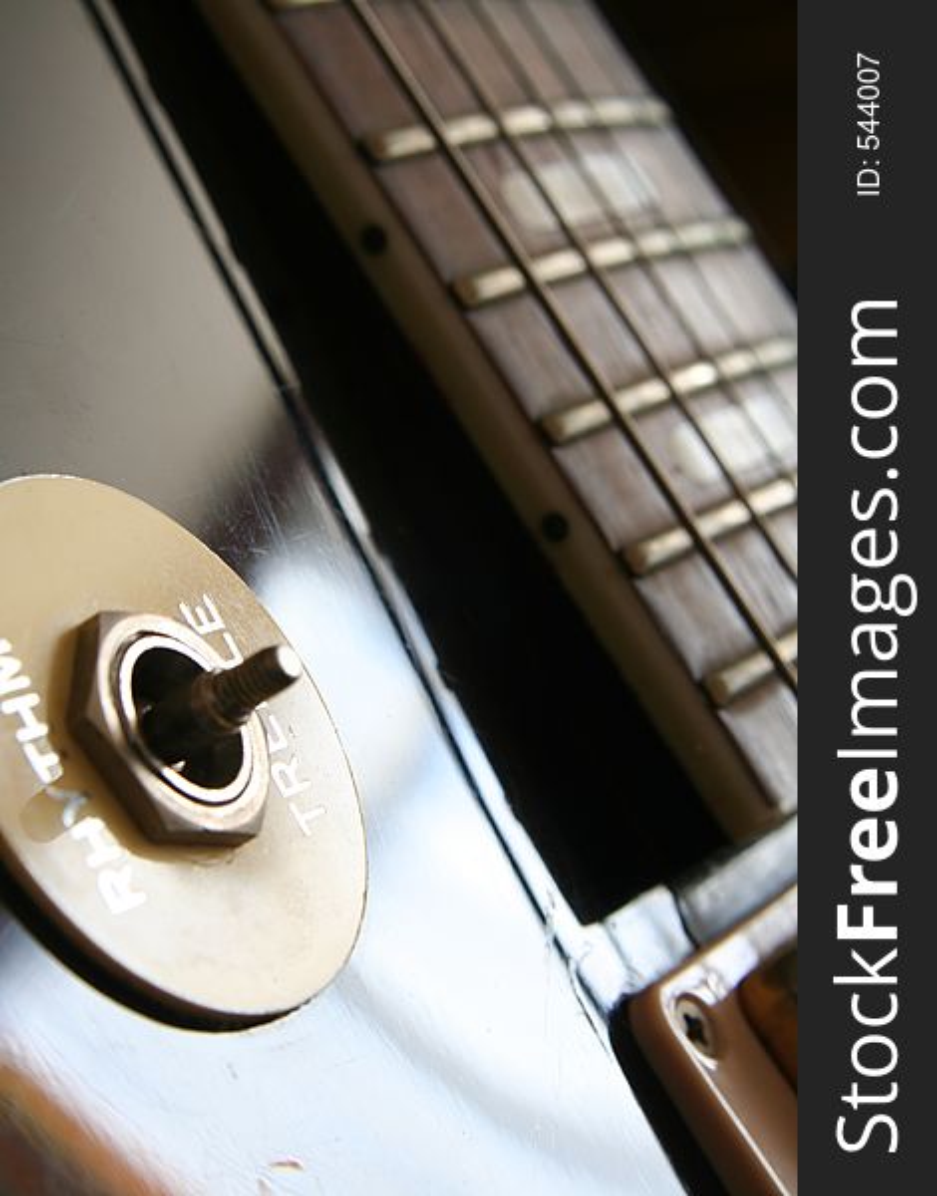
How long is the chrome hex nut at (130, 752), measured along its longest visible side? I'd say 0.016 m.
What's the distance to the chrome hex nut at (130, 752) from the camera position? 0.145 m from the camera.
